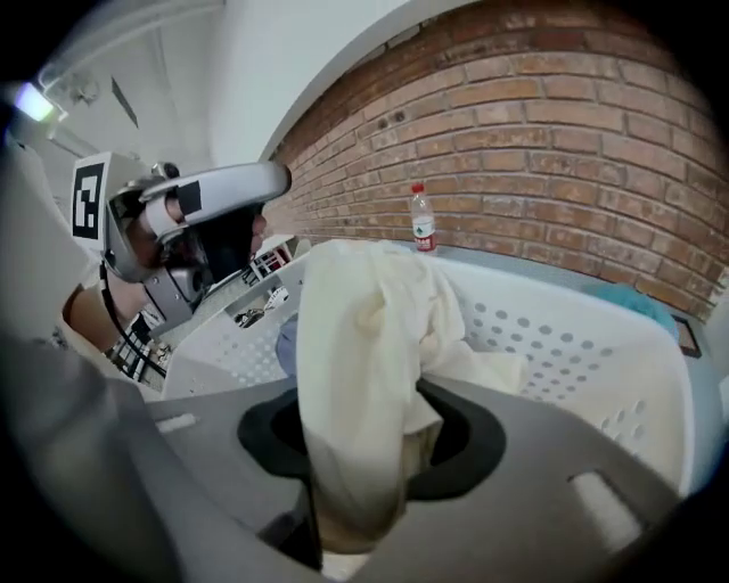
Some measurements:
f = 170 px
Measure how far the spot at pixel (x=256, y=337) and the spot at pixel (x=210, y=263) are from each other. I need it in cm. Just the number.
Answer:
12.0
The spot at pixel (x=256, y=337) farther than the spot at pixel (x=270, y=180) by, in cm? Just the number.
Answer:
10.4
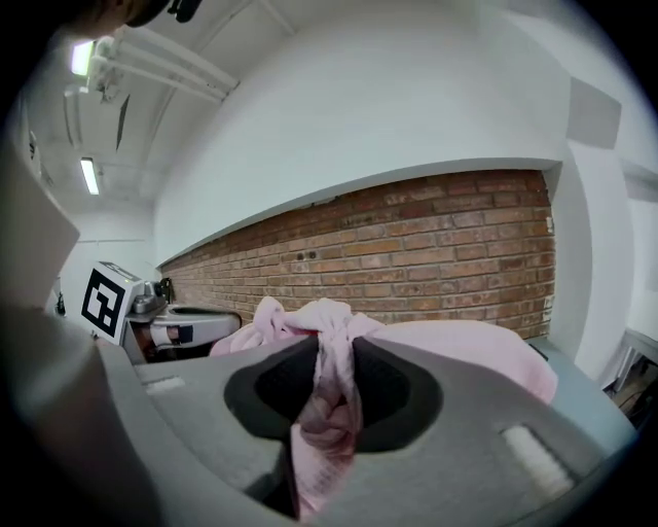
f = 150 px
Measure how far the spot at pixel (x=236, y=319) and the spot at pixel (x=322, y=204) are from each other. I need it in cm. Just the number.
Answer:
60.8
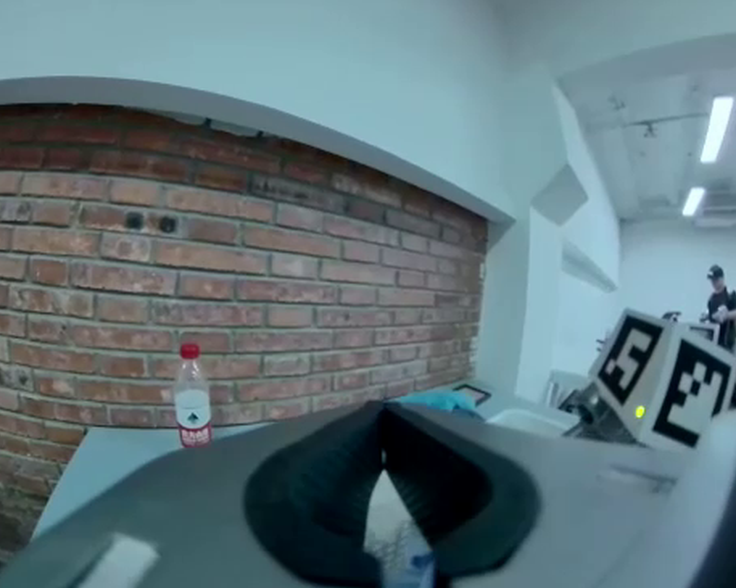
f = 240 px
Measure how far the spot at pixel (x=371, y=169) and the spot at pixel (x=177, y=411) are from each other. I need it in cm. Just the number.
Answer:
71.8
